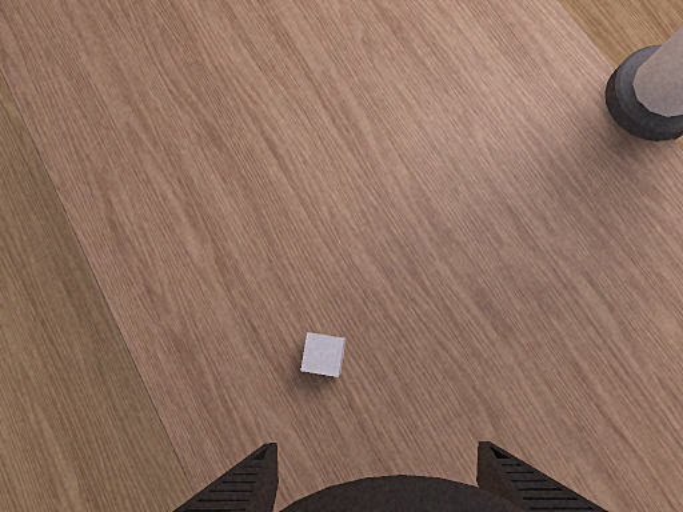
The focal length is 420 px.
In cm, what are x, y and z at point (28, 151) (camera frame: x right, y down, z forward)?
(-112.1, -37.5, 148.8)

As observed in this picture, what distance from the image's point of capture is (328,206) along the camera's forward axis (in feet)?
1.329

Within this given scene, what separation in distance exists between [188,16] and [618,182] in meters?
0.474

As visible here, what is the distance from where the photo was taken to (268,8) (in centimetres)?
45.1

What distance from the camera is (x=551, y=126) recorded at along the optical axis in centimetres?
40.5

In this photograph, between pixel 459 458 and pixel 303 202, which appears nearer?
pixel 459 458

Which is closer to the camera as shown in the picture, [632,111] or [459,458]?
[459,458]

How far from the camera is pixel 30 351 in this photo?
135.2 cm

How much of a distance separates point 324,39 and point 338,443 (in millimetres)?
401

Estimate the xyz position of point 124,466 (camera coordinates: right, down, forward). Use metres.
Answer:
(-0.660, 0.640, 1.265)

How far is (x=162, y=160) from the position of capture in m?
0.426

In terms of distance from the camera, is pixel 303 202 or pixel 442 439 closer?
pixel 442 439

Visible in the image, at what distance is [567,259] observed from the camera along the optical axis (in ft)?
1.247

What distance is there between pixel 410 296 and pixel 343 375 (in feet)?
0.308

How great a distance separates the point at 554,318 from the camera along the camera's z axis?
371 mm

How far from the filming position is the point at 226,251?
0.404m

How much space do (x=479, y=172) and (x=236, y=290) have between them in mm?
259
